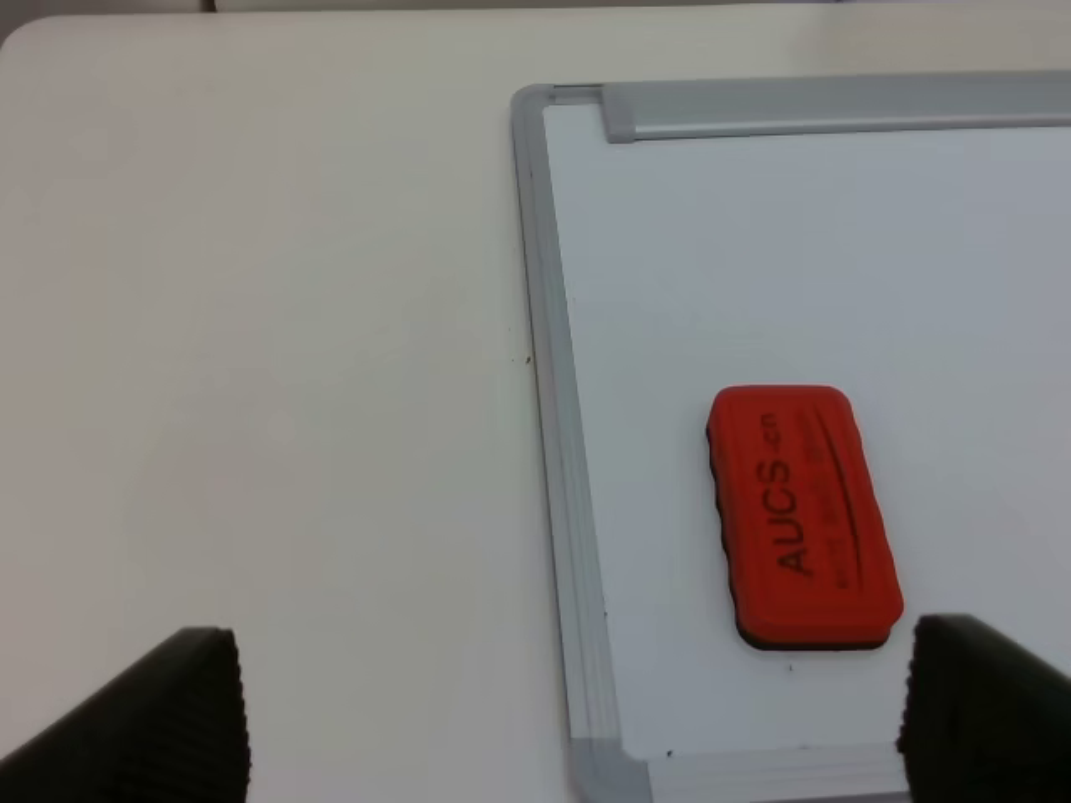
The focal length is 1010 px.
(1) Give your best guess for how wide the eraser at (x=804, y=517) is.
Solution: 2.0 in
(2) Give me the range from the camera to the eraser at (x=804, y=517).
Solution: 13.0 in
